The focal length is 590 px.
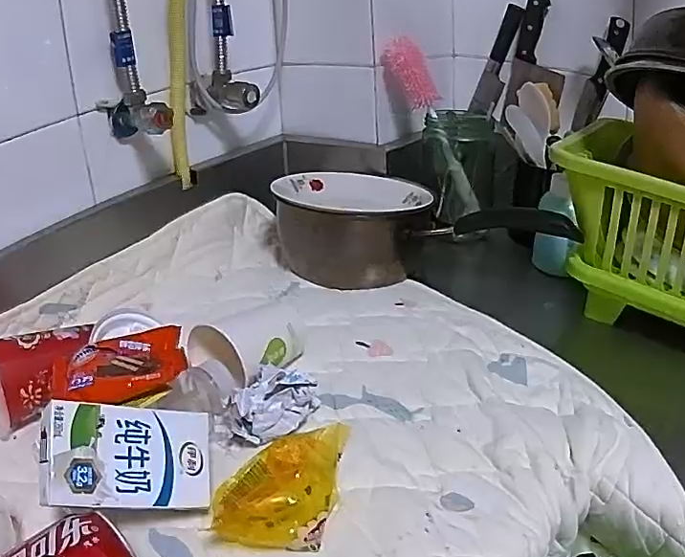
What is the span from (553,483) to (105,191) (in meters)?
0.552

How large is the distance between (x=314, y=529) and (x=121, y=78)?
531mm

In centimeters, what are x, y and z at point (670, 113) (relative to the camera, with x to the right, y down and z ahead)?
(30.2, -16.7, 47.5)

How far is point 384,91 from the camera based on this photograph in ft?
2.493

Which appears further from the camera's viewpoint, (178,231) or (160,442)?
(178,231)

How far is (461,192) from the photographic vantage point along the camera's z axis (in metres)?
0.767

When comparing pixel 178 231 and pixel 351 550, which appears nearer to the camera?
pixel 351 550

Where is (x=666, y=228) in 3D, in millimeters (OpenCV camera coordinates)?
(310, -61, 507)

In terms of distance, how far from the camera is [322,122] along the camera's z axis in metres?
0.816

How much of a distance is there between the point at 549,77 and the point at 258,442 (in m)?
0.686

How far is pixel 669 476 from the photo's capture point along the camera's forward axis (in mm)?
386

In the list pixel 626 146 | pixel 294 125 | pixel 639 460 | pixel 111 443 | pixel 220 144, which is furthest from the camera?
pixel 294 125

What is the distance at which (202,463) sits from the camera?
0.359 meters

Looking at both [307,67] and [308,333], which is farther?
[307,67]

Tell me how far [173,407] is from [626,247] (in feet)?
1.470

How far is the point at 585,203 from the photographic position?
0.560 m

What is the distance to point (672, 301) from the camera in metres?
0.524

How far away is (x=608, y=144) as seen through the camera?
2.207 feet

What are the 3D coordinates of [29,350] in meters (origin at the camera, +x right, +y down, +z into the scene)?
(-0.262, 0.052, 0.442)

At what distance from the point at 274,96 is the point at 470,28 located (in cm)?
32.3

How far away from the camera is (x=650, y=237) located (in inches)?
20.55

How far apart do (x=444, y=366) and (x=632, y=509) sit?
0.681ft

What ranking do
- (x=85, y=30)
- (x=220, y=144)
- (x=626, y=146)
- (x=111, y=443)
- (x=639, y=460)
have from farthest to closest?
1. (x=220, y=144)
2. (x=626, y=146)
3. (x=85, y=30)
4. (x=639, y=460)
5. (x=111, y=443)
